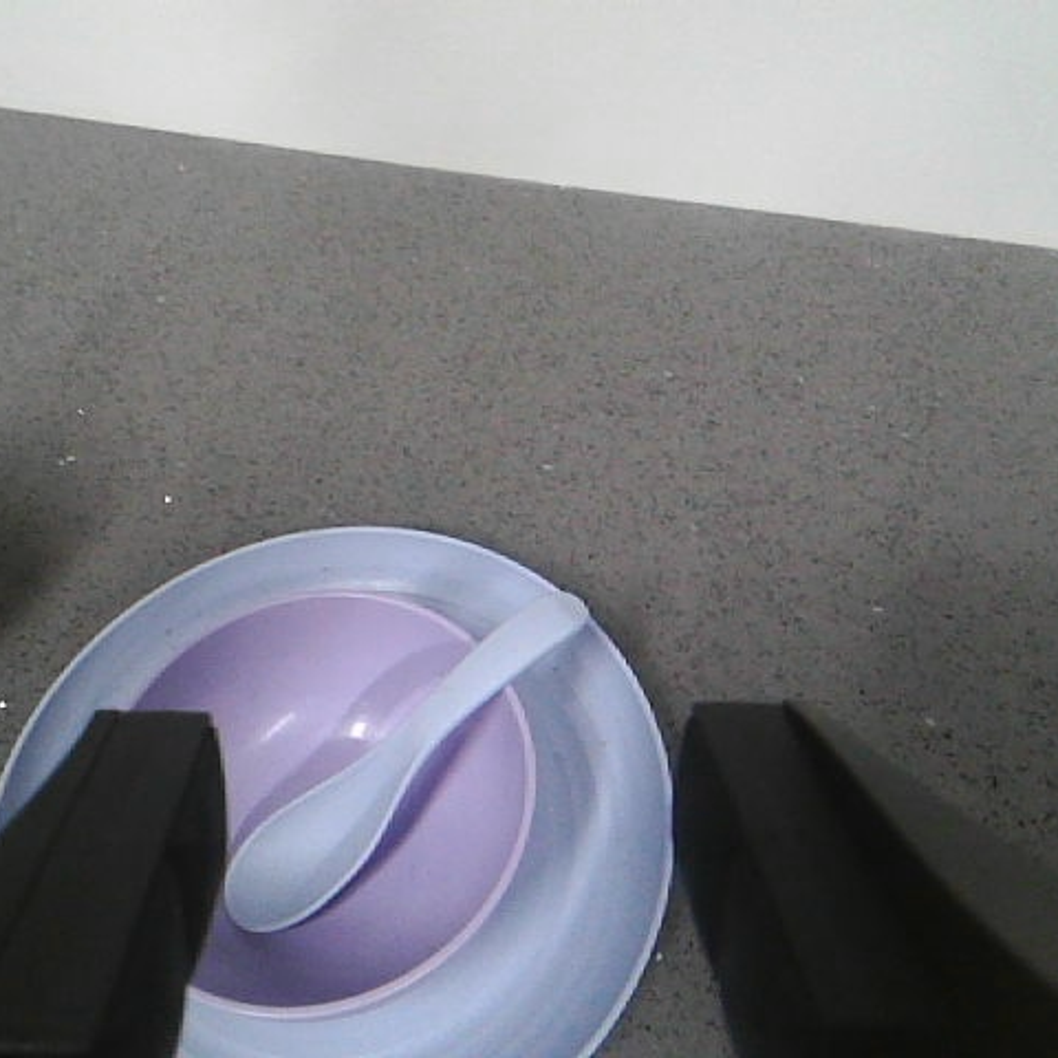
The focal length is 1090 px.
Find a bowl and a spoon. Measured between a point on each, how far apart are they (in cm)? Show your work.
Bowl: at (307, 677), depth ≈ 39.1 cm
Spoon: at (318, 838), depth ≈ 36.7 cm
Difference in the image plane ≈ 5.0 cm
Depth difference = 39.1 − 36.7 = 2.4 cm
Straight-line distance = √(difference in the image plane² + depth difference²) = √(5.0² + 2.4²) = 5.5 cm
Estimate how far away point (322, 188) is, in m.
0.652
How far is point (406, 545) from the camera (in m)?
0.432
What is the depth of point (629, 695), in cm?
37.8
